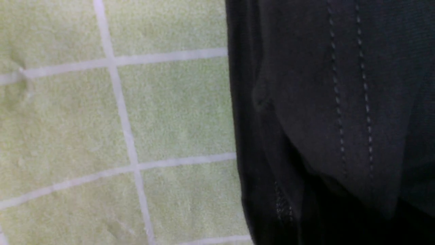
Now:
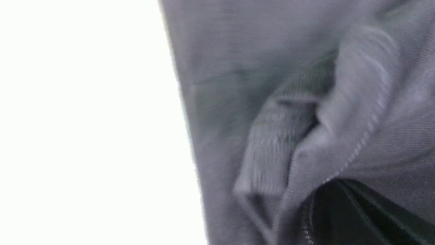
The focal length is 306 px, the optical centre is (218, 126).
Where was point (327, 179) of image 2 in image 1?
moved
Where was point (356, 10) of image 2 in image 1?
out of view
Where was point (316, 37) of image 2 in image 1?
out of view
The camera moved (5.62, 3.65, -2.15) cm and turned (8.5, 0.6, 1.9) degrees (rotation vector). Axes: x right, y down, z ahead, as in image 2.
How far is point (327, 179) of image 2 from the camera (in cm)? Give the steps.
In image 1: it moved, so can't triangulate
Depth by eye ≈ 11.2 cm
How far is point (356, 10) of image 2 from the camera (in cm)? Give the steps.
In image 1: out of view, so can't triangulate
Depth by eye ≈ 11.9 cm
